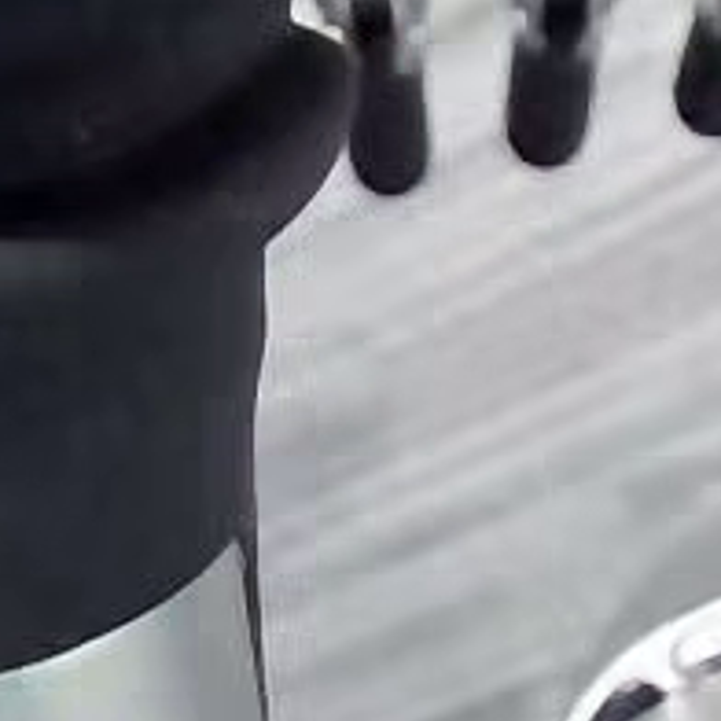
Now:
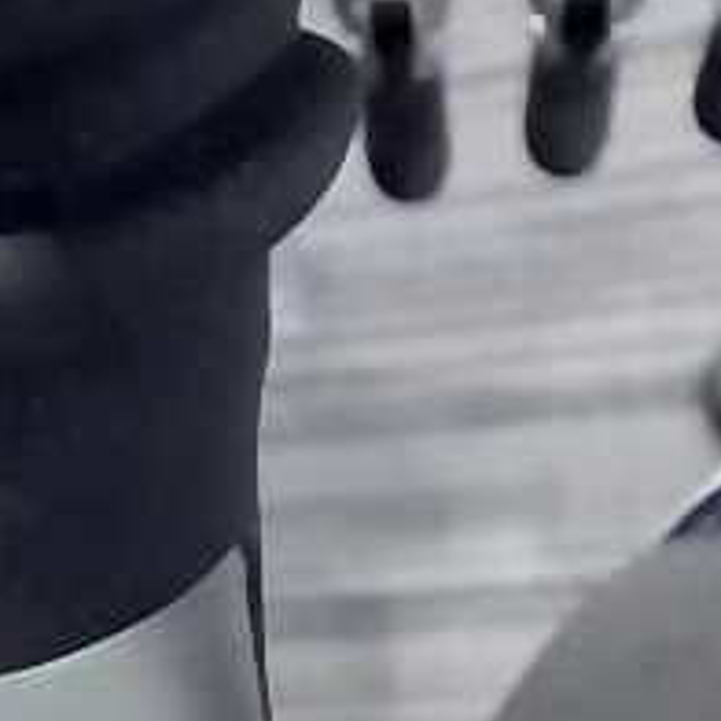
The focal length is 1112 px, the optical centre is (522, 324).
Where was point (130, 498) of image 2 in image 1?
on the gripper
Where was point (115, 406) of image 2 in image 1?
on the gripper
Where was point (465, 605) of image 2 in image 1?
out of view
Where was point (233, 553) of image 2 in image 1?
on the gripper
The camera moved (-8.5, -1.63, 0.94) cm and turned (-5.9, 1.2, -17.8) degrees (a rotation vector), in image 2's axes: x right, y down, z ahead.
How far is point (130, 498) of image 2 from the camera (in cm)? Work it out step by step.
Match in image 1: it moves with the camera, so can't triangulate
Depth by eye ~ 6.2 cm
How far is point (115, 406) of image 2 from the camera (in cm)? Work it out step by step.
Match in image 1: it moves with the camera, so can't triangulate
Depth by eye ~ 5.8 cm
